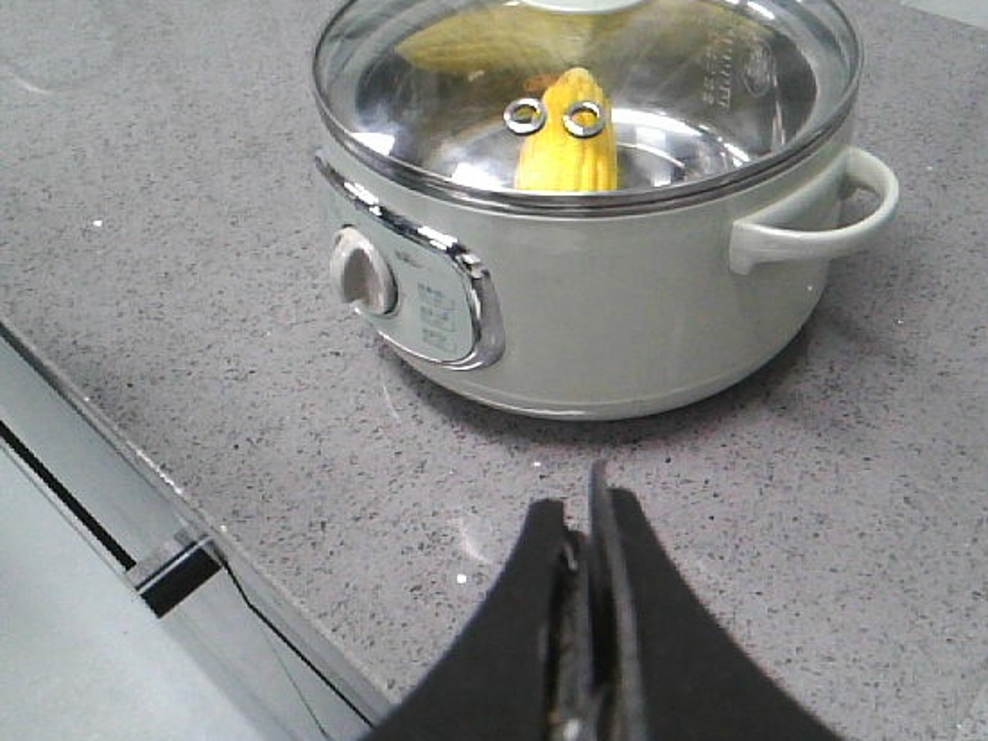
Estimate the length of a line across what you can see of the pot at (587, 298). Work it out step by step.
Physical size ≈ 22.1 cm
Edge pixels: (333, 234), (853, 92)
Size in pixels = √((853 - 333)² + (234 - 92)²) = 539 px
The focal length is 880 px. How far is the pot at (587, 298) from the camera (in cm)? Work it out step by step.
Distance = focal length × physical size / size in pixels = 880 × 22.1 / 539 = 36.1 cm
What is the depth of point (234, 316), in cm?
47.7
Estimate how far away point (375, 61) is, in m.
0.385
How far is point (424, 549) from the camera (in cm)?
37.0
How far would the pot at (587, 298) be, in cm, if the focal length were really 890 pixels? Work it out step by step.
Distance = focal length × physical size / size in pixels = 890 × 22.1 / 539 = 36.5 cm
